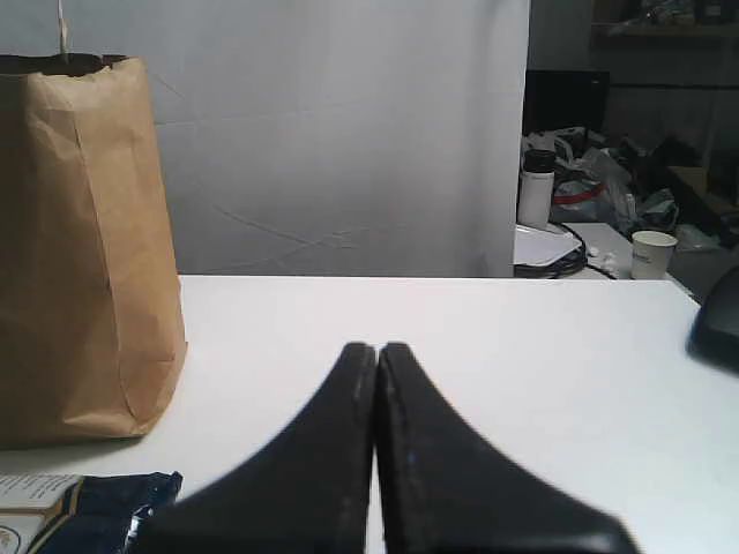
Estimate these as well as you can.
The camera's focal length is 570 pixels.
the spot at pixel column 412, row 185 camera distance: 89.2 centimeters
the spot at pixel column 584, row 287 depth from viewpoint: 68.5 centimeters
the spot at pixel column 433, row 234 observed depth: 91.7 centimeters
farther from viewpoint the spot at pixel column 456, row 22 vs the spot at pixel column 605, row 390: the spot at pixel column 456, row 22
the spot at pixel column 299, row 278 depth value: 69.8 centimeters
